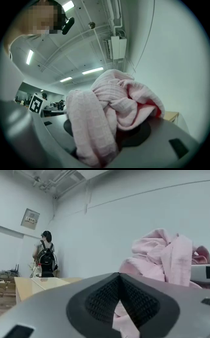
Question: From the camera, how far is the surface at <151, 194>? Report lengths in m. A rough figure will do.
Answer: 1.1 m

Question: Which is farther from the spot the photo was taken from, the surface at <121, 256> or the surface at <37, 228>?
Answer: the surface at <37, 228>

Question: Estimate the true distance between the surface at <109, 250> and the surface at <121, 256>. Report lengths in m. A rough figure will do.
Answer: 0.2 m

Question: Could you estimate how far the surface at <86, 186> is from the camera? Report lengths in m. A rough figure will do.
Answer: 1.9 m

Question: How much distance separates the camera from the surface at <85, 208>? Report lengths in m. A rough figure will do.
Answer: 1.9 m

